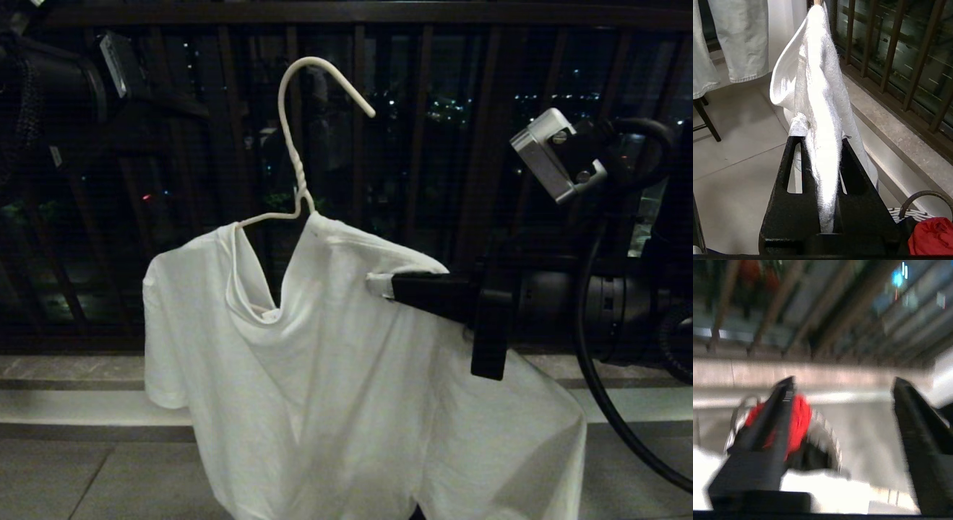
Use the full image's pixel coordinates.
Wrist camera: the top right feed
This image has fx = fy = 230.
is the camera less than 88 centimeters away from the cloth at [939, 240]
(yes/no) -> yes
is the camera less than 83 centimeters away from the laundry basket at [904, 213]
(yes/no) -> yes
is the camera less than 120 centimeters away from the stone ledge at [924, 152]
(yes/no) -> yes
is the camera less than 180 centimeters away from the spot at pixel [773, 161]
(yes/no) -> yes
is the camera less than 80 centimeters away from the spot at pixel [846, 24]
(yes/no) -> no
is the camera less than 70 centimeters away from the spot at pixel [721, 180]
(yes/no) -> no
